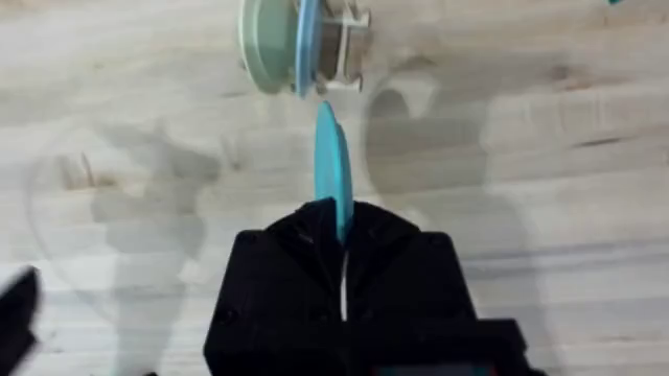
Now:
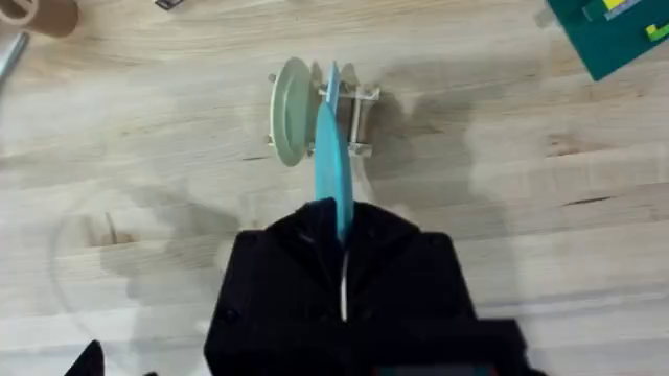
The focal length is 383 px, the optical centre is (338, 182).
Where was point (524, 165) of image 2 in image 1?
[528, 102]
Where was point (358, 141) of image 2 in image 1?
[345, 74]
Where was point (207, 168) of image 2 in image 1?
[185, 106]
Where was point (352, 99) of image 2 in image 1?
[339, 27]
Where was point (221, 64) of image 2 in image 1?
out of view
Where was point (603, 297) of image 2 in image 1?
[611, 248]
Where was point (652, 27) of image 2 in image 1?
out of view
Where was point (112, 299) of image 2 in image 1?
[90, 245]
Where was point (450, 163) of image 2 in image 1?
[446, 99]
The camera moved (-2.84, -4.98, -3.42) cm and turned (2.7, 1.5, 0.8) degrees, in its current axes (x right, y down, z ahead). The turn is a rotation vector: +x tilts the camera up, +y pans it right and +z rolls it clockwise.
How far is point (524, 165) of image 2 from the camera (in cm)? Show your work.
In image 1: (528, 102)
Lens distortion: small
With the camera's turn undone = (528, 102) rotated by (-2.7, -1.5, -0.8) degrees = (513, 119)
Disparity in y = 119 - 165 = -46 px
Pixels from centre = 119 - 182 = -63 px
Depth = (focal length * move down - pixels from centre * move ahead) / disparity = (383 * (-4.98) - (-63) * (-3.42)) / (-46) = (-1907.34 - 215.46) / (-46) = -2122.8 / (-46) = 46.1 cm
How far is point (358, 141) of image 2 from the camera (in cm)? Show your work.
In image 1: (345, 74)
Lens distortion: small
With the camera's turn undone = (345, 74) rotated by (-2.7, -1.5, -0.8) degrees = (334, 93)
Disparity in y = 93 - 141 = -48 px
Pixels from centre = 93 - 182 = -89 px
Depth = (focal length * move down - pixels from centre * move ahead) / disparity = (383 * (-4.98) - (-89) * (-3.42)) / (-48) = (-1907.34 - 304.38) / (-48) = -2211.72 / (-48) = 46.1 cm
